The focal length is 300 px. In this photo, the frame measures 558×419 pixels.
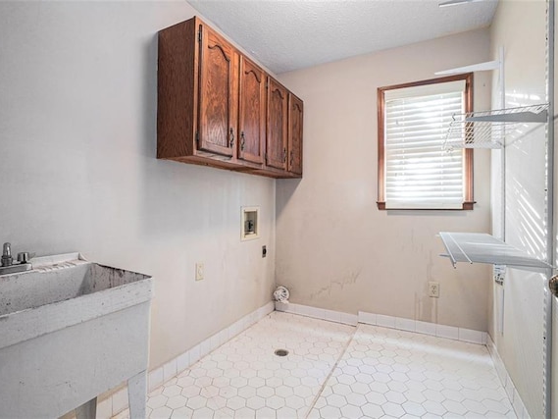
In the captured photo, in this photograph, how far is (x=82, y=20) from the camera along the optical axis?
142cm

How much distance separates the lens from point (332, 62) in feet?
9.24

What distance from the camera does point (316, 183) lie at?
2.90 m

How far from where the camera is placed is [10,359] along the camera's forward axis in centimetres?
79

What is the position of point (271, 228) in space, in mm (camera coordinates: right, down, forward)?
(-79, 186, 3039)

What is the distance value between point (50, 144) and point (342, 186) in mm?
2156

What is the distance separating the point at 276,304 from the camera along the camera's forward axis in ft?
9.95

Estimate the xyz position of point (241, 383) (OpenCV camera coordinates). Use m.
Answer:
(-0.22, 1.03, 1.81)

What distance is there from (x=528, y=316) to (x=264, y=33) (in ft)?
8.00

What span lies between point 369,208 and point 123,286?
213 cm

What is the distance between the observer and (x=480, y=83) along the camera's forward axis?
2.31 metres

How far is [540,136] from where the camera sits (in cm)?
127

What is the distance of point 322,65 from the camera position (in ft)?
9.41

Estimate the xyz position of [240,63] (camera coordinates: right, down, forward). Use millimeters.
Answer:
(-253, -964, 2005)

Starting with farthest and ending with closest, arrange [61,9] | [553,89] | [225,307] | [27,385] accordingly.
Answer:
[225,307]
[61,9]
[553,89]
[27,385]

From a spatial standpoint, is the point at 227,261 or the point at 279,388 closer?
the point at 279,388

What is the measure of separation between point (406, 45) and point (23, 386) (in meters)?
3.07

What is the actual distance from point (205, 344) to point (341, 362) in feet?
3.11

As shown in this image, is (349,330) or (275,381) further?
(349,330)

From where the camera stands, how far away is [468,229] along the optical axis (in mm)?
2347

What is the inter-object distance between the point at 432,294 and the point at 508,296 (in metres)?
0.73

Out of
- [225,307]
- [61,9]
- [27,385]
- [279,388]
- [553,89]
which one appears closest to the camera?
[27,385]

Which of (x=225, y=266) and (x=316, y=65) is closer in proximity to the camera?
(x=225, y=266)
